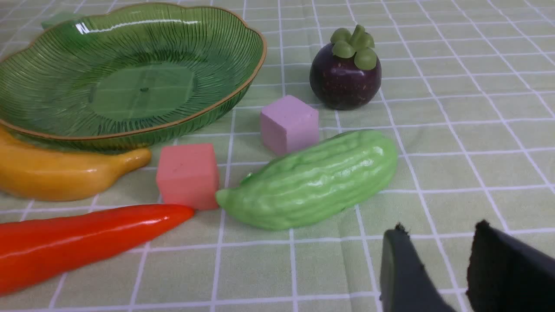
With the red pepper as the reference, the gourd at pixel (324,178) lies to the right in the picture.
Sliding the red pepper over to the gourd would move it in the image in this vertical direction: up.
